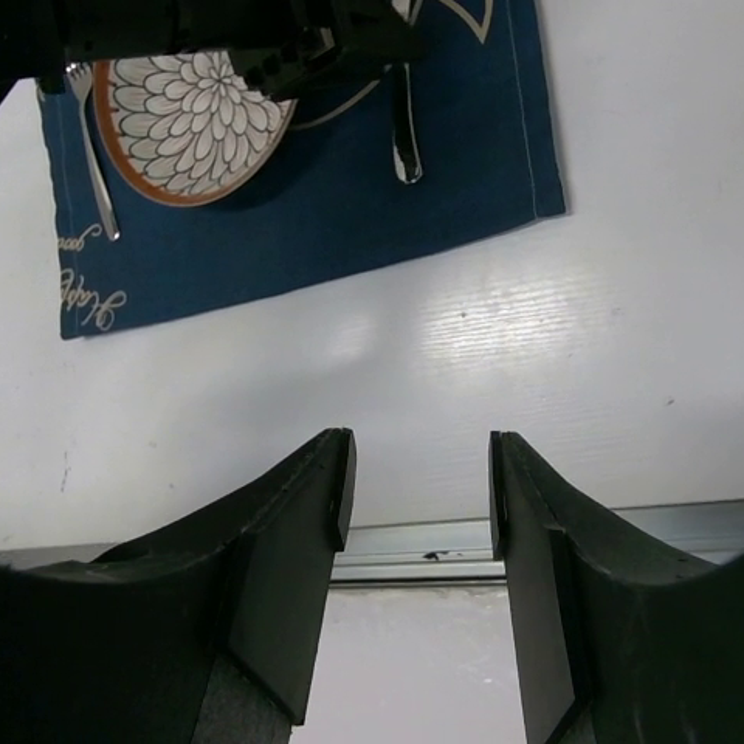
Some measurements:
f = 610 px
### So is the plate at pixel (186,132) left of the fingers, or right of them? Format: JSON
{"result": "left"}

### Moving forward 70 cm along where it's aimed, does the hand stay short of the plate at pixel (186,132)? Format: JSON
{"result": false}

